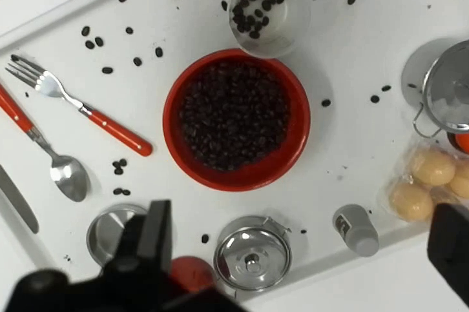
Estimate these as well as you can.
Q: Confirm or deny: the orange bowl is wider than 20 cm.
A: Nope.
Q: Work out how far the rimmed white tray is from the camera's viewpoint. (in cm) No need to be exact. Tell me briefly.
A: I'd say 58 cm.
